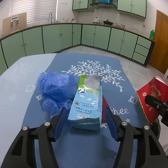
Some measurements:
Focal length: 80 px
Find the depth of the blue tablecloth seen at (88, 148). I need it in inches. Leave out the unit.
4.0
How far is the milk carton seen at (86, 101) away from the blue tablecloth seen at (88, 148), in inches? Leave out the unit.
3.4
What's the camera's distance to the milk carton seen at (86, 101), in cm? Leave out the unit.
14.7
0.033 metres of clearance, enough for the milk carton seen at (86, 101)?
Nope
